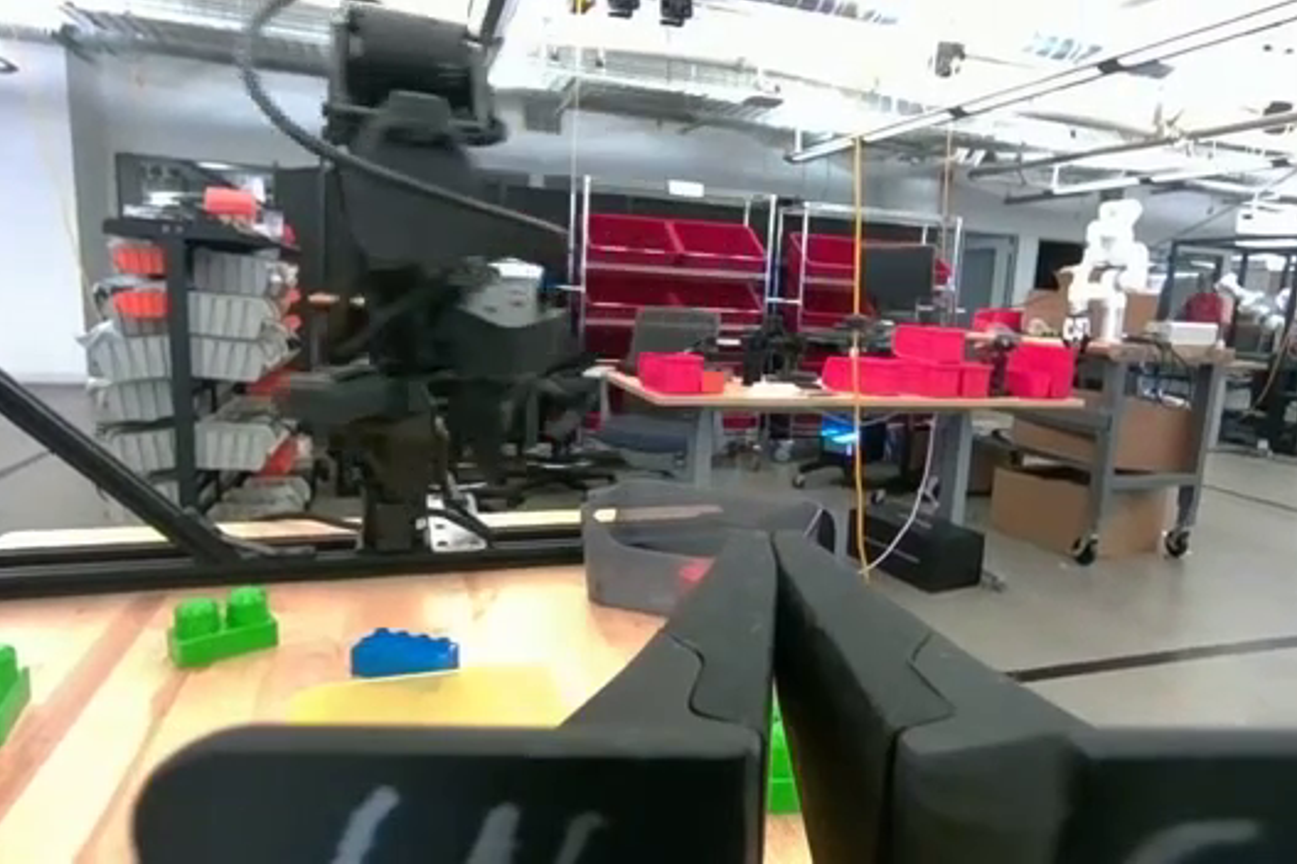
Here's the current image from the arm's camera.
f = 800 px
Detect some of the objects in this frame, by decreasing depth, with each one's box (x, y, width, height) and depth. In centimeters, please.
red plastic bin: [667, 219, 101, 54], 396.8 cm
red plastic bin: [586, 214, 93, 52], 383.3 cm
cardboard box: [989, 468, 182, 91], 355.6 cm
cardboard box: [1012, 391, 182, 82], 343.5 cm
office chair: [596, 308, 125, 167], 339.1 cm
wheeled workbench: [1016, 342, 217, 224], 324.8 cm
red plastic bin: [960, 362, 32, 37], 286.9 cm
red plastic bin: [893, 325, 72, 39], 284.7 cm
red plastic bin: [901, 359, 61, 40], 283.6 cm
red plastic bin: [822, 357, 81, 39], 281.2 cm
red plastic bin: [637, 352, 67, 42], 259.4 cm
black shelving unit: [103, 217, 192, 297], 224.6 cm
gray plastic bin: [581, 480, 253, 135], 77.9 cm
green toy block: [167, 586, 111, 81], 53.2 cm
blue toy block: [352, 628, 106, 51], 52.3 cm
yellow plate: [288, 665, 281, 61], 41.1 cm

